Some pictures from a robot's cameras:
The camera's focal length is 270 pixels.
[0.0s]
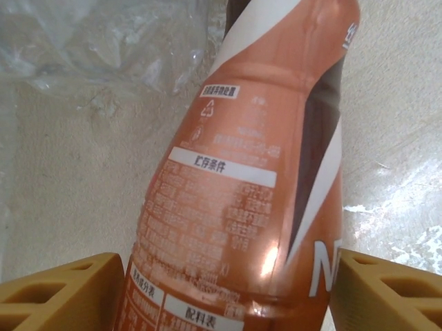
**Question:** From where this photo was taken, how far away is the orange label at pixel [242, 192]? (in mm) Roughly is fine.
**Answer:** 56

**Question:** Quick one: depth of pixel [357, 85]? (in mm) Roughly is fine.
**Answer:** 97

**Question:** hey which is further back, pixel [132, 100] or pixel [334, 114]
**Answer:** pixel [132, 100]

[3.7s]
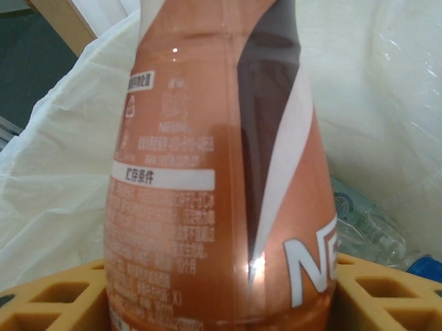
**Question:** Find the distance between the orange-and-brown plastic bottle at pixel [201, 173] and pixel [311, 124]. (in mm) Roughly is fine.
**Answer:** 28

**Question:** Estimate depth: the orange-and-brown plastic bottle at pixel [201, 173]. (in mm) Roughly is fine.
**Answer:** 53

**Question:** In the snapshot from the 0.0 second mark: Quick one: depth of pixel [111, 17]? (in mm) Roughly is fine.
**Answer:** 60

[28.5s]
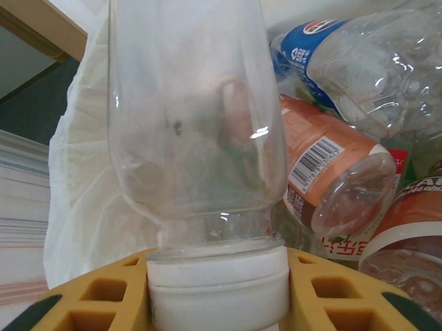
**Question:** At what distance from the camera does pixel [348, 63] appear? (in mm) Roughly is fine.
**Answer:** 133

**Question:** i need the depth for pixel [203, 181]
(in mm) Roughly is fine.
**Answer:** 83

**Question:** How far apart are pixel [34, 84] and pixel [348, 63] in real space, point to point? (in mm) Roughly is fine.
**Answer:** 2488

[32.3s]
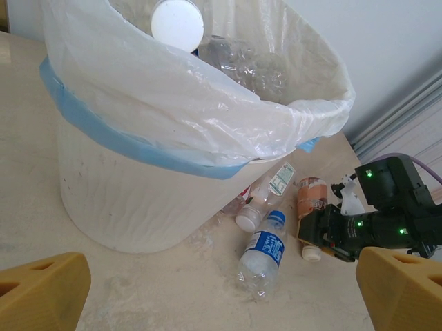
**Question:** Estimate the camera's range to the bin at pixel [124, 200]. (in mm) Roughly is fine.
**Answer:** 242

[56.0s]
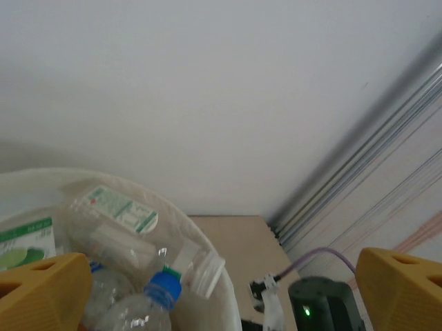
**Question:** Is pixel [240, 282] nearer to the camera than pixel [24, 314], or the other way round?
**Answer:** pixel [24, 314]

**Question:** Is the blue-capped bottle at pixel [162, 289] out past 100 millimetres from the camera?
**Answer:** yes

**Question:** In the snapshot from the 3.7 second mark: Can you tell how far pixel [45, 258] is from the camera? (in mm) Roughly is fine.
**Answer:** 112

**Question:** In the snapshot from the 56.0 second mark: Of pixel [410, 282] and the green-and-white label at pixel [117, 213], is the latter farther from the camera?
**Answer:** yes

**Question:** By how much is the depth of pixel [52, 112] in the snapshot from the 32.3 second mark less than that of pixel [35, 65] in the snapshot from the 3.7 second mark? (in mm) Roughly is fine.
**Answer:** 1086

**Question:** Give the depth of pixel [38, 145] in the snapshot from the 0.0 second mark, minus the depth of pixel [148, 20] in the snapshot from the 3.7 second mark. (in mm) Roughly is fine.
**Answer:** 58

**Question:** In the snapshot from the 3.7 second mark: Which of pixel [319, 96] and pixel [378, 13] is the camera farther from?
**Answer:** pixel [319, 96]

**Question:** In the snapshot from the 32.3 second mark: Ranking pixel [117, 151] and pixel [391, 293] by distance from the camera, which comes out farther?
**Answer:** pixel [117, 151]

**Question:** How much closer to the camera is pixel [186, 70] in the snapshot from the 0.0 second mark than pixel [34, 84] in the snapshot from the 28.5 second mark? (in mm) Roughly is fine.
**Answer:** 1974

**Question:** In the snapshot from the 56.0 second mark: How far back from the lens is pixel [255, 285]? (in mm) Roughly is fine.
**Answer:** 405

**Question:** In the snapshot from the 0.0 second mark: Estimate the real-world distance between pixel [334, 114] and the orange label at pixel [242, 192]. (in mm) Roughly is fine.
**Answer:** 30

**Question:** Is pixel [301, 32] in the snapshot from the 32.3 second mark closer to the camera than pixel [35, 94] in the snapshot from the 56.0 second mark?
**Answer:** yes

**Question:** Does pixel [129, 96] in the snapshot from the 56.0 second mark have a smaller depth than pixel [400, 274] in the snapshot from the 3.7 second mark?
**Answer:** no

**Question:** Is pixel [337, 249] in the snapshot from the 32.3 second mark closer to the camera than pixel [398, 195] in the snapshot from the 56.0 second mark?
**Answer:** yes

